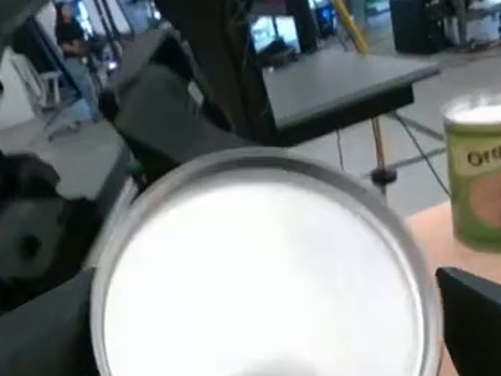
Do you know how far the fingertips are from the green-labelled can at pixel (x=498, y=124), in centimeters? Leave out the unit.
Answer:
25
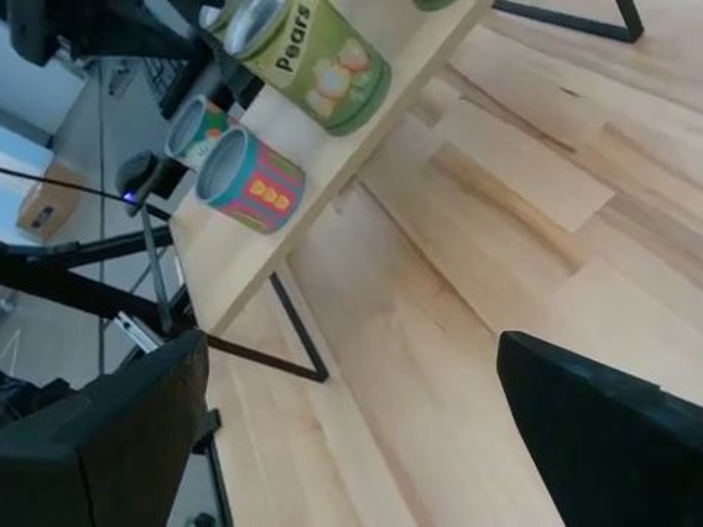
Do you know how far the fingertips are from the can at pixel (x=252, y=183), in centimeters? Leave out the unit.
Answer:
25
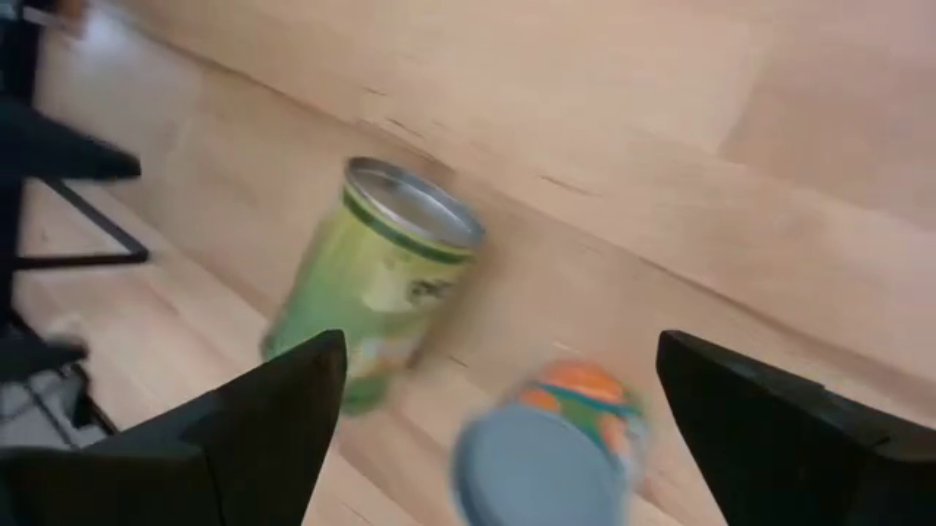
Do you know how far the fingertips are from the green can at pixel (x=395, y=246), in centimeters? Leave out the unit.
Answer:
8
